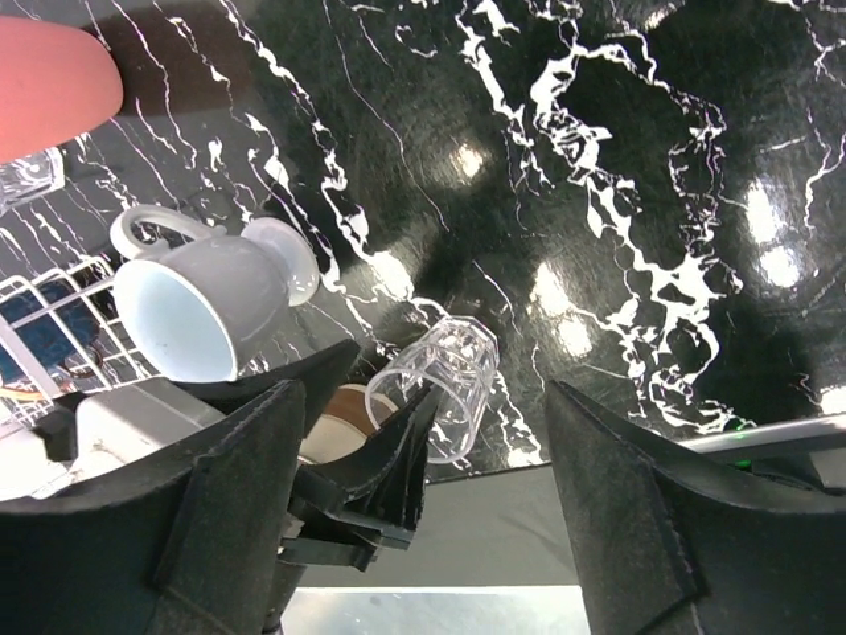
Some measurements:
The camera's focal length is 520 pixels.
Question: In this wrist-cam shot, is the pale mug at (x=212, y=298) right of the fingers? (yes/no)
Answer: No

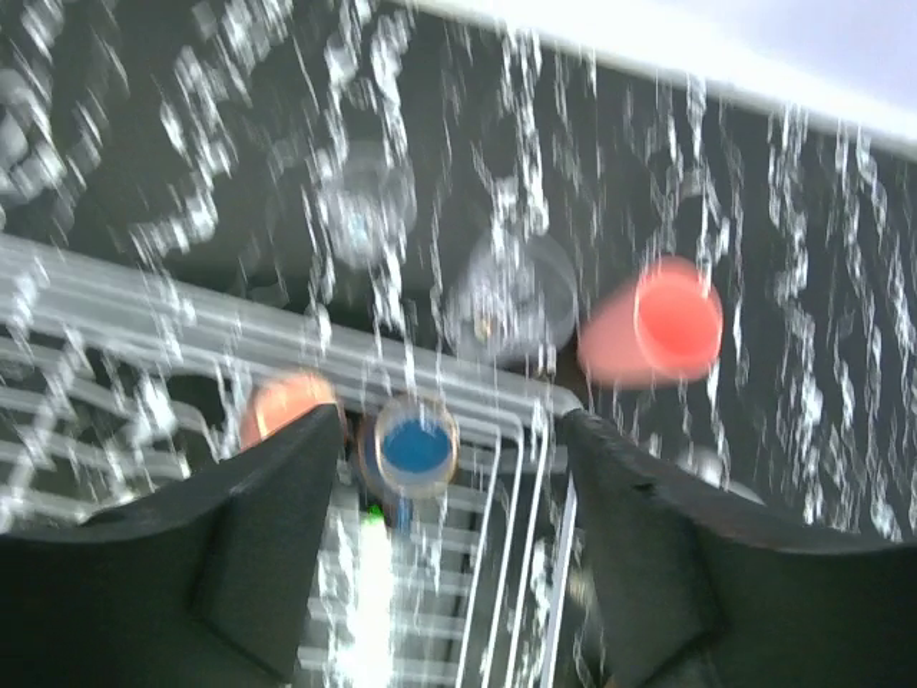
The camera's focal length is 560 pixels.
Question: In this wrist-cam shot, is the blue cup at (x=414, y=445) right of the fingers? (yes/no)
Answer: No

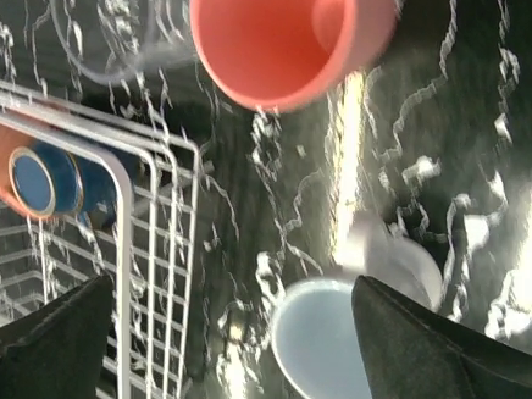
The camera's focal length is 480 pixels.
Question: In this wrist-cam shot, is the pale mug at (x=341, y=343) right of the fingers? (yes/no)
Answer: Yes

